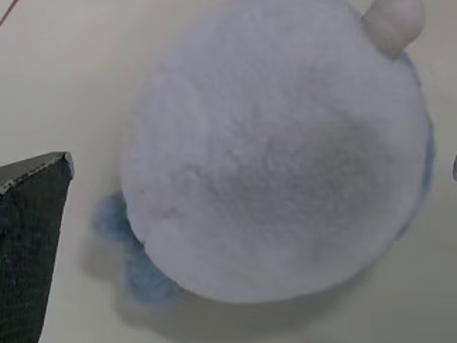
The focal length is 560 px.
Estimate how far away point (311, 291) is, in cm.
13.4
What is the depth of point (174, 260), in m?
0.137
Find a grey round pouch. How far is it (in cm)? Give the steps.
Pixel: (276, 141)
Opposite edges: (122, 151), (434, 141)
Size in pixels = sqrt((434 - 122)^2 + (151 - 141)^2) = 312 px
Real size ≈ 7.6 cm
Depth = focal length * real size / size in pixels = 560 * 7.6 / 312 = 13.6 cm
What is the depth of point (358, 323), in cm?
14.4
